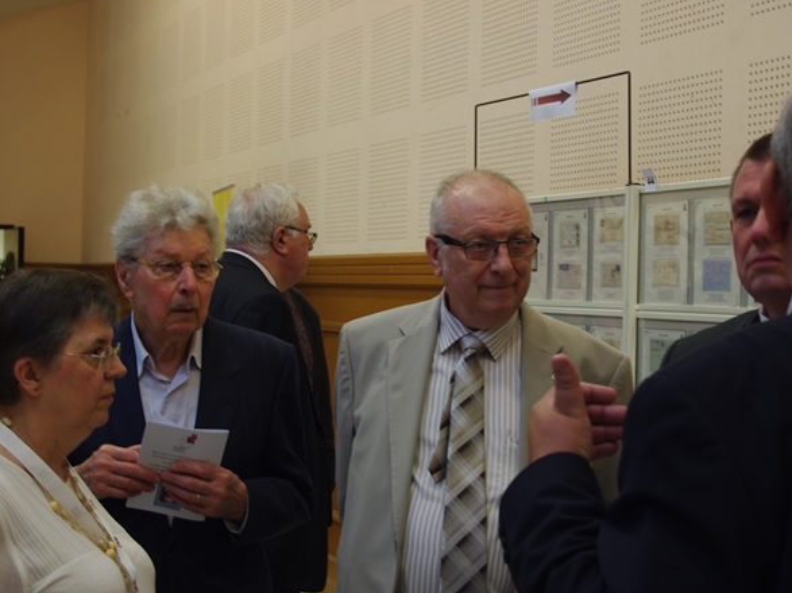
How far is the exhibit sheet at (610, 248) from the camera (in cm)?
437.9
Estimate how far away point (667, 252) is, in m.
4.110
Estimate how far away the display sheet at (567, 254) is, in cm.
479.3
